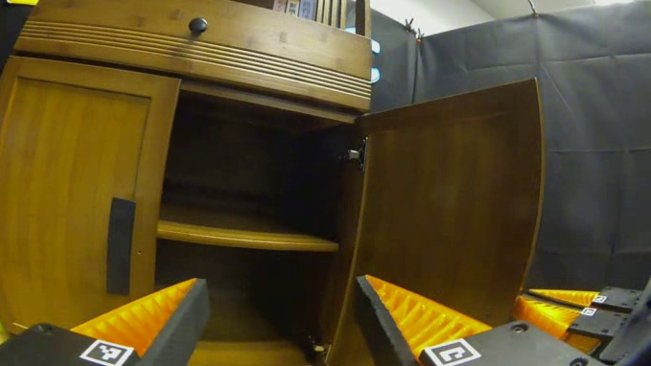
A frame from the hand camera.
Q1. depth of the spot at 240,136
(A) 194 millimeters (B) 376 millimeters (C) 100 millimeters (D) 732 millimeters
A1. D

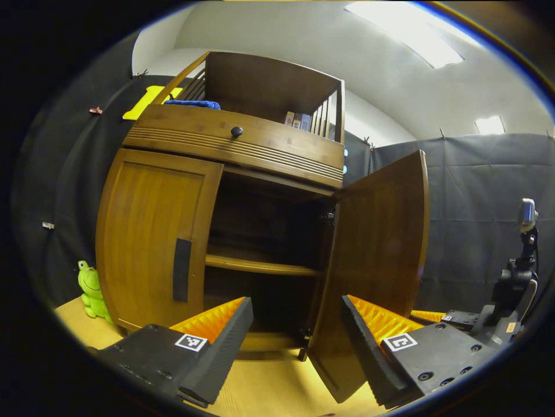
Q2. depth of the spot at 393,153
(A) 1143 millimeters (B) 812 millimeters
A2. A

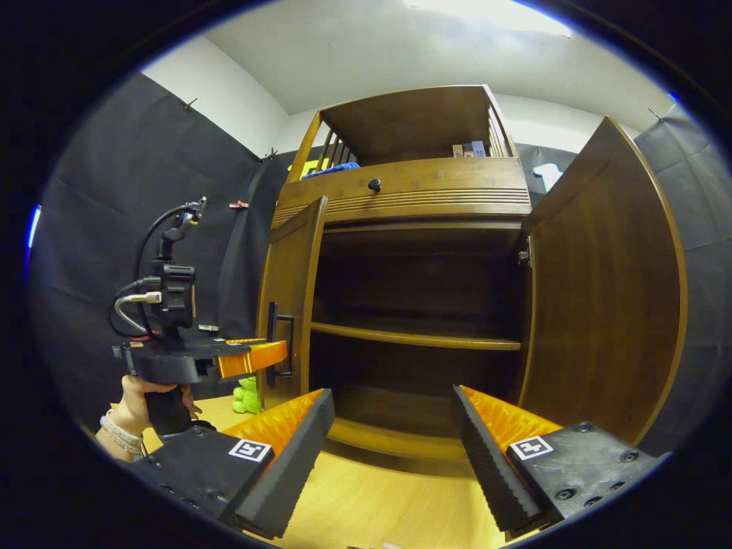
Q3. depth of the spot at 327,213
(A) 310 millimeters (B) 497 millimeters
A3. B

